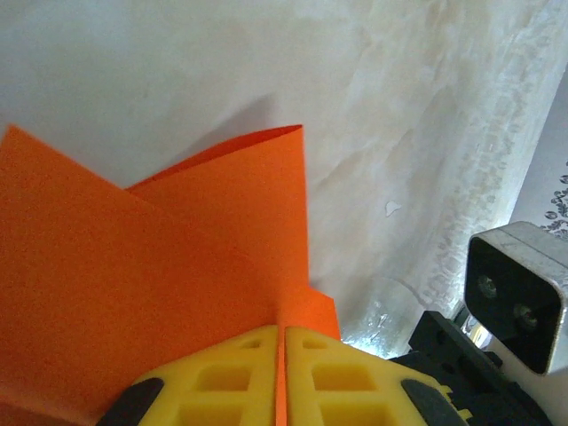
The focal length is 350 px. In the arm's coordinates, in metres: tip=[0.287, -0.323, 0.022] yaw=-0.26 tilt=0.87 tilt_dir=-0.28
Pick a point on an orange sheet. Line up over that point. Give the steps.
Orange sheet: pixel (122, 281)
Where the gripper would land: (263, 331)
Offset right in the picture ≈ -0.034 m
Offset up in the picture ≈ 0.039 m
Picture right, in the arm's axes = (cos(yaw), sin(yaw)) = (cos(-0.26), sin(-0.26)) = (0.966, -0.257)
Picture up, in the arm's axes = (-sin(yaw), cos(yaw)) = (0.257, 0.966)
Move = offset right × picture right + offset up × picture up = -0.034 × (0.966, -0.257) + 0.039 × (0.257, 0.966) = (-0.023, 0.046) m
New position = tip + move = (0.287, -0.323) + (-0.023, 0.046) = (0.264, -0.277) m
Distance to move = √((-0.023)² + 0.046²) = 0.051 m
Lined up to begin with (within 0.02 m)? 0.051 ≥ 0.02, so no
